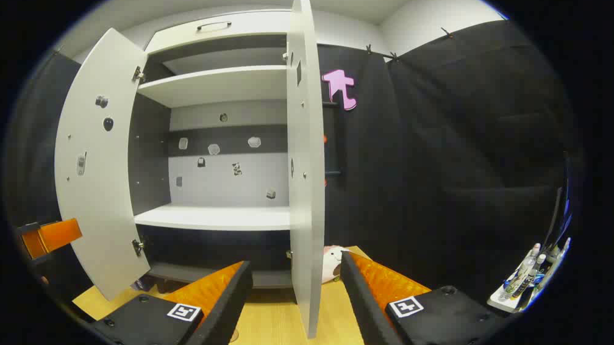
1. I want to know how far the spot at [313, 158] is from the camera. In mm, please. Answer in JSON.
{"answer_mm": 204}
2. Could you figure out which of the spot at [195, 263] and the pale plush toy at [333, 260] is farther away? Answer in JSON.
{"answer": "pale plush toy at [333, 260]"}
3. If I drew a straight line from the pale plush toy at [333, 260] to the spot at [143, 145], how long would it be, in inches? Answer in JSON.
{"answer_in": 32.1}
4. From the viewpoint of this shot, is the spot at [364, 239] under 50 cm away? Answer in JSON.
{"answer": false}
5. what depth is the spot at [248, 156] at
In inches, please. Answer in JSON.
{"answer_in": 28.2}
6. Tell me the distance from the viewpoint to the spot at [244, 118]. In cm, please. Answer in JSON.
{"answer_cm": 70.8}
